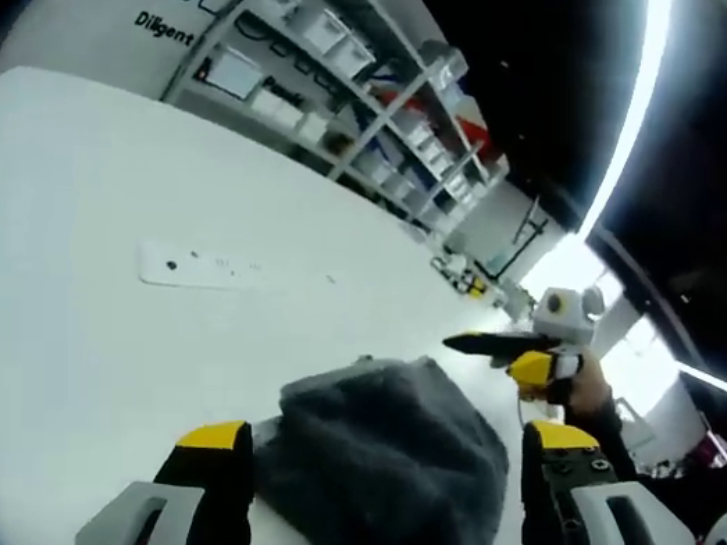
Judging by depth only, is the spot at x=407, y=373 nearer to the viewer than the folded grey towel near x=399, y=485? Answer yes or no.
No
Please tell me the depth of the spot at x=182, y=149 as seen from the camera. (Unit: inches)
~15.8 inches
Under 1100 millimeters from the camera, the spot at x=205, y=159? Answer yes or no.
Yes
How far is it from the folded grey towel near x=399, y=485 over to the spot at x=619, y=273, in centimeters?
~666.8 centimeters
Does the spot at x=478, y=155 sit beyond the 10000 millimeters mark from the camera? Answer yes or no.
No
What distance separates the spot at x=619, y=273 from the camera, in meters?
~4.328 meters
